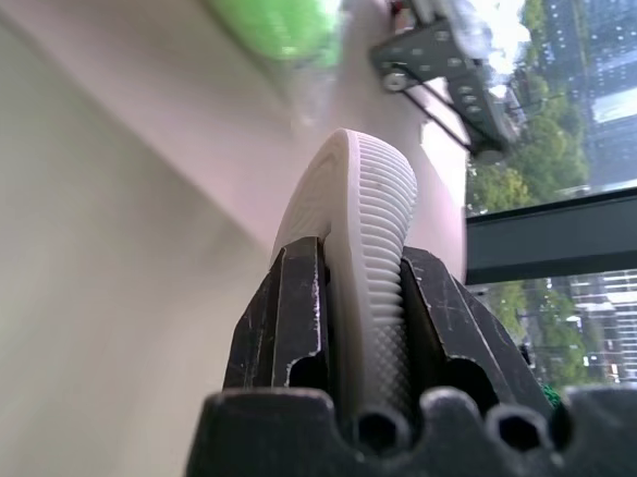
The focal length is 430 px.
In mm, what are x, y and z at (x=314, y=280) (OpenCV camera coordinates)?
(-1, 7, 70)

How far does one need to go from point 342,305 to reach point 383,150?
0.124 feet

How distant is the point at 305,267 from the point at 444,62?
1.032ft

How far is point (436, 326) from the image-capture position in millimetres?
63

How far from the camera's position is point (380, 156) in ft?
0.29

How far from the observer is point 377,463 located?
0.05 metres

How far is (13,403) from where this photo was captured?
4.94 inches

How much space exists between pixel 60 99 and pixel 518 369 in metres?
0.16

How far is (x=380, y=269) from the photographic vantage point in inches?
2.79

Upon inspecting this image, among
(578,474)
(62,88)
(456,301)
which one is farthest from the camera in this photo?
(62,88)

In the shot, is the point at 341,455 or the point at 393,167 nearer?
the point at 341,455

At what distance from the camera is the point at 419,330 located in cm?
6.5

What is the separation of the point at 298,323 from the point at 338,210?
0.02m

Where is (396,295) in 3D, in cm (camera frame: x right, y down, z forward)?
(1.3, 0.9, 7.0)

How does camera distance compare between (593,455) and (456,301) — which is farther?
(456,301)

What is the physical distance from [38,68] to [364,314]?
0.15 metres

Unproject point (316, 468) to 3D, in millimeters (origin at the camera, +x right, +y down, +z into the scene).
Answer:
(0, 26, 49)

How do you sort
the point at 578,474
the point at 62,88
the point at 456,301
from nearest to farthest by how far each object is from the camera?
the point at 578,474
the point at 456,301
the point at 62,88

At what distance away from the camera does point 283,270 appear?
0.08 meters

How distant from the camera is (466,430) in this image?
0.175ft

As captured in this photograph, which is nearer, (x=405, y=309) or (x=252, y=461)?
(x=252, y=461)

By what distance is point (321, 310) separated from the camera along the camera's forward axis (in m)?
0.06

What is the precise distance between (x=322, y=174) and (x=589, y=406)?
6.3 cm
